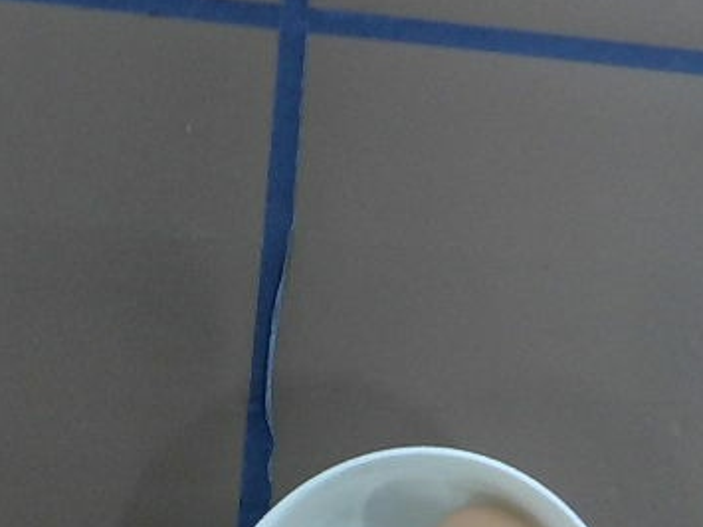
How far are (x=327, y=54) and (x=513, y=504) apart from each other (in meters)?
0.164

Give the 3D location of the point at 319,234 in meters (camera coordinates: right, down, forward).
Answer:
(-0.011, -0.010, 0.315)

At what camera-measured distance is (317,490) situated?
270 mm

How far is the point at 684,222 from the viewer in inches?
12.87

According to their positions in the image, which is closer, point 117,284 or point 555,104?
point 117,284

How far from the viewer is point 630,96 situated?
1.091 feet

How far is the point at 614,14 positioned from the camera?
1.105 feet

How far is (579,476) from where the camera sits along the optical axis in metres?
0.309

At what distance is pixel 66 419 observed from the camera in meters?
0.299

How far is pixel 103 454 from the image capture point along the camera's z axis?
29.8cm

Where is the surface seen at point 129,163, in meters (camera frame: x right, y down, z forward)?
(-0.074, -0.034, 0.313)

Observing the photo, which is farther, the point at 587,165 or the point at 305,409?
the point at 587,165

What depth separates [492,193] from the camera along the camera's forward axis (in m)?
0.322

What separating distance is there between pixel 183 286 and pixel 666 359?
16.8 cm

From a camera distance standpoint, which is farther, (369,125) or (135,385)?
(369,125)

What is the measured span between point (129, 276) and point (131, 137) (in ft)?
0.154

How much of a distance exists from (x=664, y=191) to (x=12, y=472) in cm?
23.9

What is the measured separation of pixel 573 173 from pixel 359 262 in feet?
0.276

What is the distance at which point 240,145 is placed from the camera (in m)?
0.317

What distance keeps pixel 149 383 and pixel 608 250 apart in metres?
0.163

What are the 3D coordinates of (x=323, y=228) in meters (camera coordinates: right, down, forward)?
(-0.009, -0.012, 0.315)
